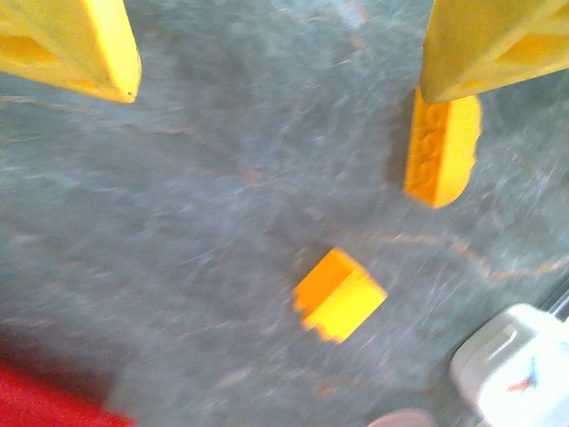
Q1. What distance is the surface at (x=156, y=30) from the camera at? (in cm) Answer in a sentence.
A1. The estimated depth of the surface at (x=156, y=30) from the camera is 15.9 centimeters.

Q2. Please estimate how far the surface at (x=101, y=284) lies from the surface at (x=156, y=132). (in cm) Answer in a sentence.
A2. The actual distance between the surface at (x=101, y=284) and the surface at (x=156, y=132) is close to 9.3 centimeters.

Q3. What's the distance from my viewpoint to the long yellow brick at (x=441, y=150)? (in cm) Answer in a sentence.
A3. The long yellow brick at (x=441, y=150) lies at roughly 18.3 centimeters from the camera.

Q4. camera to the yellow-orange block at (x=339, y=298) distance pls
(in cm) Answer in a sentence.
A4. The yellow-orange block at (x=339, y=298) lies at roughly 19.8 centimeters from the camera.

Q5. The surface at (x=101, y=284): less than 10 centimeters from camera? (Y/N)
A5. N

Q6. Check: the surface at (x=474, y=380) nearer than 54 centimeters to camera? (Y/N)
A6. Y

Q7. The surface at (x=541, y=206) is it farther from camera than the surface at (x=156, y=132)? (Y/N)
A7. Y

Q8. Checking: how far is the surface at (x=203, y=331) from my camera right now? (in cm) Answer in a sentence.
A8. The surface at (x=203, y=331) has a depth from the camera of 22.3 centimeters.

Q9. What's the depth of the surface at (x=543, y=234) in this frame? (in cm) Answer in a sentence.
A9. Seen from the camera, the surface at (x=543, y=234) lies at a depth of 26.1 centimeters.

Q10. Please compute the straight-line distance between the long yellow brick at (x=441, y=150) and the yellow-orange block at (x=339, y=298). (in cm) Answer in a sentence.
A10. In the real scene, the long yellow brick at (x=441, y=150) and the yellow-orange block at (x=339, y=298) are separated by 9.8 centimeters, point to point.

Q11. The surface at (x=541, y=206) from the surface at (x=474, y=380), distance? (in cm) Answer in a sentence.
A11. The surface at (x=541, y=206) and the surface at (x=474, y=380) sit about 13.8 centimeters from each other.

